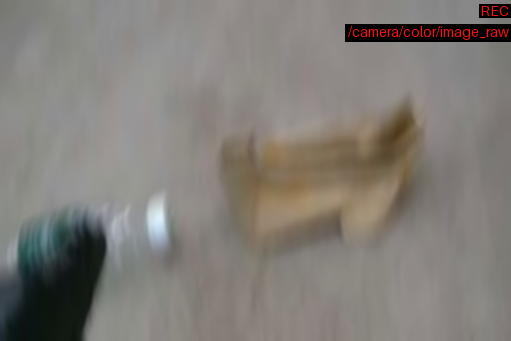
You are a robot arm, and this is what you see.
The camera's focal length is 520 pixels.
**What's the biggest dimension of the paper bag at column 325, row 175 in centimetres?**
17

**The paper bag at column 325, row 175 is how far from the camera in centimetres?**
47

